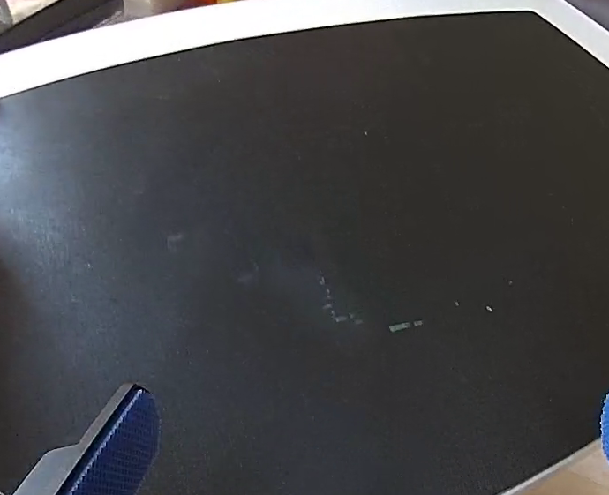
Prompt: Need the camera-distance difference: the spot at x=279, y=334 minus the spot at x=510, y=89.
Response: about -0.168m

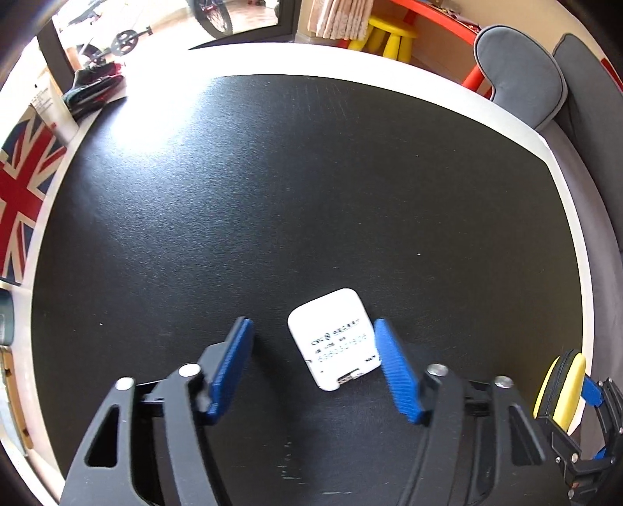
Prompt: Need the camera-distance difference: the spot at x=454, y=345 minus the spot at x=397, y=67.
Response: about -0.077m

